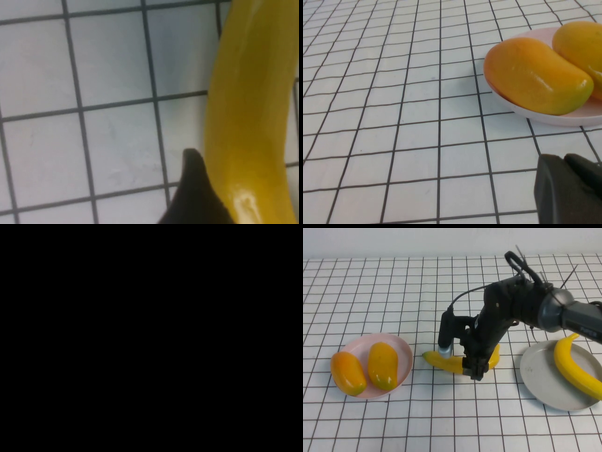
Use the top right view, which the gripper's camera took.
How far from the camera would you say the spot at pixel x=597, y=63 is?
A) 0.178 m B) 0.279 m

B

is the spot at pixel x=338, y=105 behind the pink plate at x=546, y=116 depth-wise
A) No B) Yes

B

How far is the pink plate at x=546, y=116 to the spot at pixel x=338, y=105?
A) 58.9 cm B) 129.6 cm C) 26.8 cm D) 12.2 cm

C

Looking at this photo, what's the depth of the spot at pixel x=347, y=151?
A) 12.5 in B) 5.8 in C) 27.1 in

A

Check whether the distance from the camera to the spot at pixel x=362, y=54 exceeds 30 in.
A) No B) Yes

A

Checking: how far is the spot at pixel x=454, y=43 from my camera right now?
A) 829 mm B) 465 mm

B

